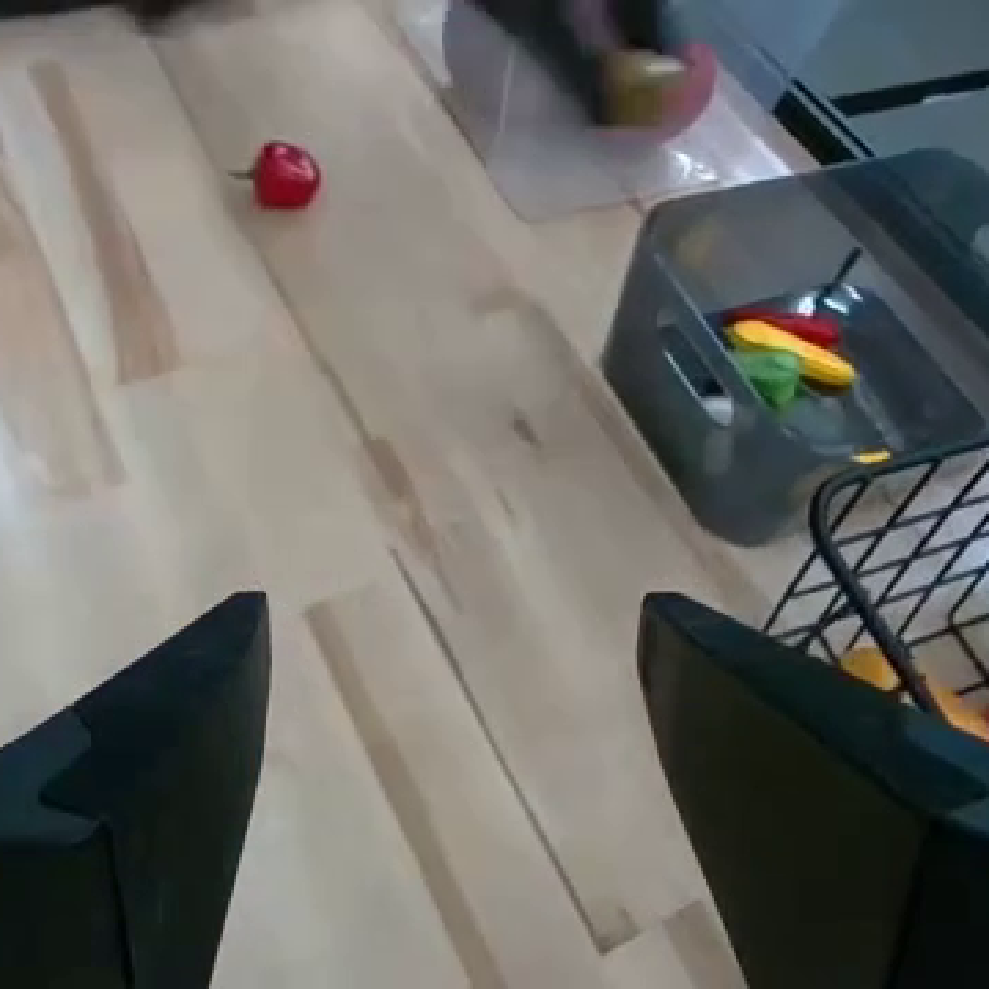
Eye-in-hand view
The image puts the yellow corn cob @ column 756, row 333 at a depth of 43.3 centimeters.
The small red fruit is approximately 3.4 centimeters in width.
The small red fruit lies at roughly 45.1 centimeters from the camera.
